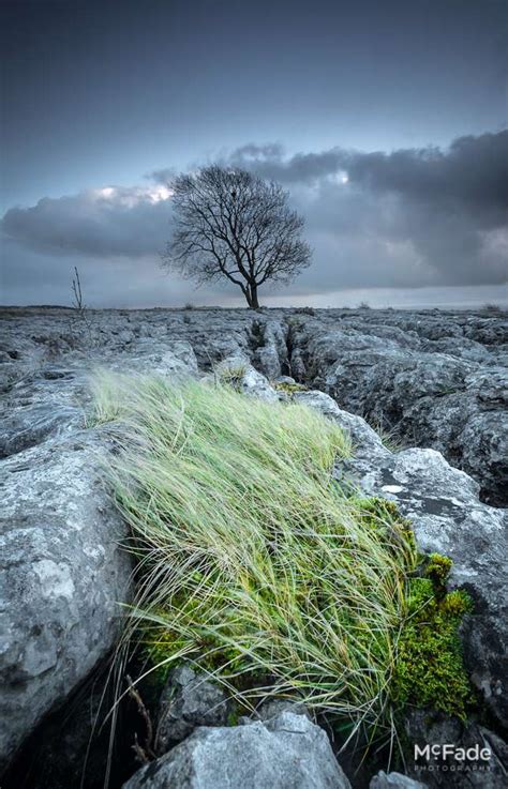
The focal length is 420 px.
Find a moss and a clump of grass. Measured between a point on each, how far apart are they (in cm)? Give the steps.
Moss: at (432, 649), depth ≈ 68.9 cm
Clump of grass: at (257, 546), depth ≈ 93.0 cm
Gap across the image ≈ 29.6 cm
Depth gap = 93.0 - 68.9 = 24.1 cm
Distance = sqrt(gap across the image^2 + depth gap^2) = sqrt(29.6^2 + 24.1^2) = 38.2 cm
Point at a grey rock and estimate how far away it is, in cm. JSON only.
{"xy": [188, 707], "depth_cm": 66.0}
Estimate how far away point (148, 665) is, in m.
0.753
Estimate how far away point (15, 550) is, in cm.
71.0
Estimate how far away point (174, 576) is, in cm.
85.9
